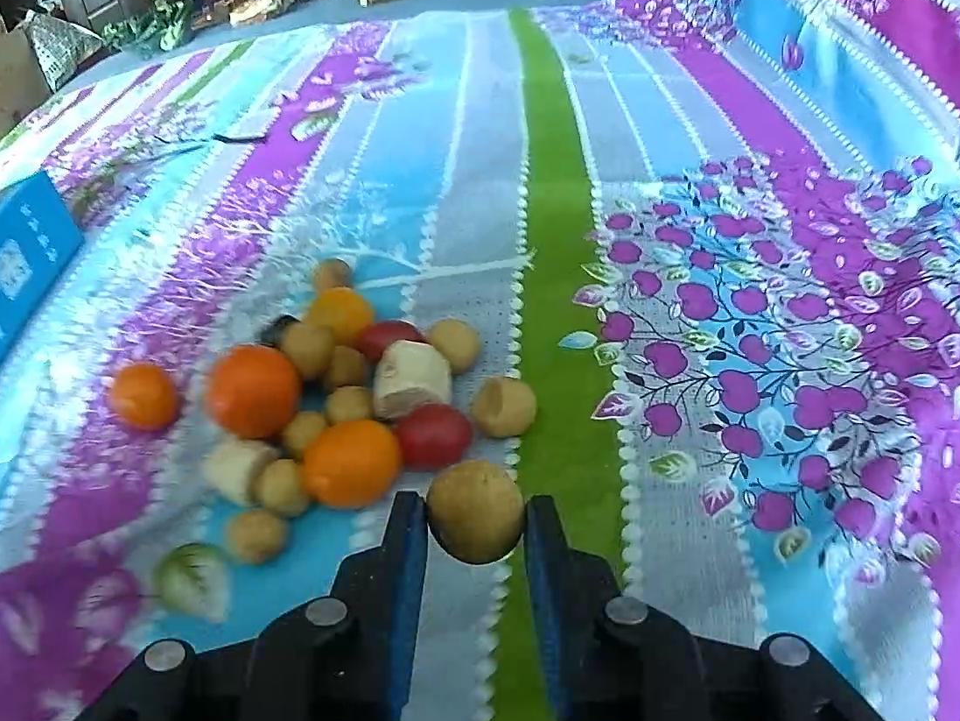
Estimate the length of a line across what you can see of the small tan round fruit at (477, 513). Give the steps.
Real span ~ 2.3 cm
Edges: (456, 464), (498, 560)
Span in pixels = sqrt((498 - 456)**2 + (560 - 464)**2) = 105 px
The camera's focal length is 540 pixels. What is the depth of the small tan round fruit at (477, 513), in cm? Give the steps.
Distance from the camera = focal length * real span / span in pixels = 540 * 2.3 / 105 = 11.8 cm
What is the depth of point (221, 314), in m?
0.29
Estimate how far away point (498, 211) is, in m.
0.33
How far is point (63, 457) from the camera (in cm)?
23.3
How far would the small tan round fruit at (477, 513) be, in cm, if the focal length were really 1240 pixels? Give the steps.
Distance from the camera = focal length * real span / span in pixels = 1240 * 2.3 / 105 = 27.2 cm
